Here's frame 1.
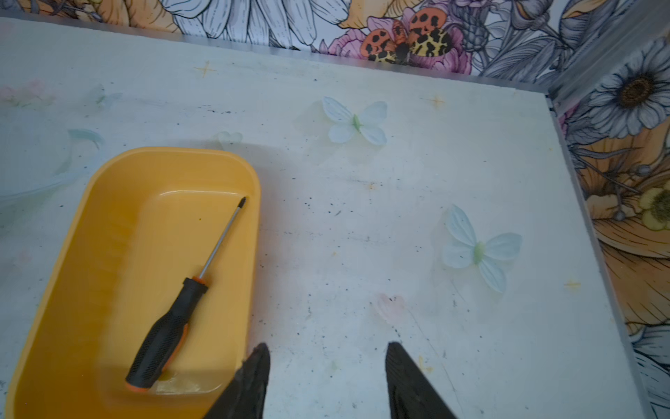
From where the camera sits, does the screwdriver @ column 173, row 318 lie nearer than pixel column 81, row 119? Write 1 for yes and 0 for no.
1

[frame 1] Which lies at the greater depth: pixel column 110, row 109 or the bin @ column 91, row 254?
pixel column 110, row 109

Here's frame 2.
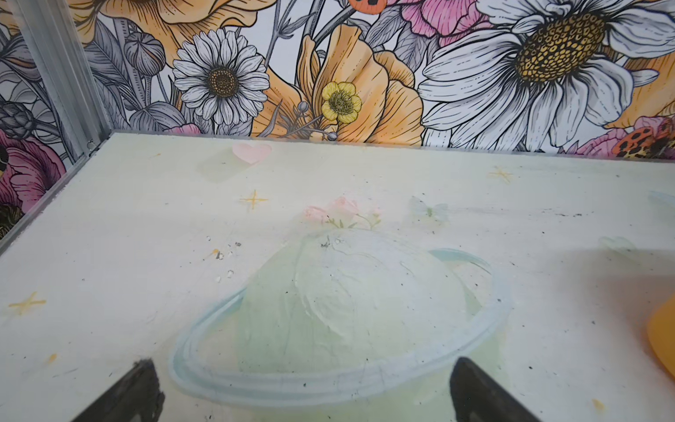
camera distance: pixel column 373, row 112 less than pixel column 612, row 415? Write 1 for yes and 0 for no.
0

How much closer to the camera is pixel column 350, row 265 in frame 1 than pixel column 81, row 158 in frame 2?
10.4 centimeters

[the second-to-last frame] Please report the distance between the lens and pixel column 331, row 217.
30.3 centimeters

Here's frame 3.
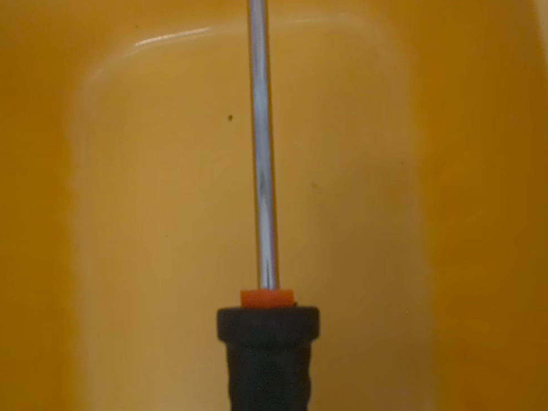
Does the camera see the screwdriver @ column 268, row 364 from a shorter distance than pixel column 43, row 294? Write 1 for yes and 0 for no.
1

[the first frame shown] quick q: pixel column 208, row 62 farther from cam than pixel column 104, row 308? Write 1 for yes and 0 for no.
1

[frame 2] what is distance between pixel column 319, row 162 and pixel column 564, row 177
33.2 centimeters

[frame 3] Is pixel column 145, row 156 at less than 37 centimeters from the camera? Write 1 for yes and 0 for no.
1

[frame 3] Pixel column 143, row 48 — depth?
16.2 centimeters

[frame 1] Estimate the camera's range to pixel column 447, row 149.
35.6 centimeters

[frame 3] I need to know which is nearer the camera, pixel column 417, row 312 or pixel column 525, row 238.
pixel column 525, row 238

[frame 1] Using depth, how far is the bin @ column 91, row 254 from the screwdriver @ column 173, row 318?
9.5 centimeters

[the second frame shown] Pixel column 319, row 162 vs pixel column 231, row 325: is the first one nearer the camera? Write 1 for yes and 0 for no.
0

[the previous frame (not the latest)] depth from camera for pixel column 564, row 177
43.5 centimeters

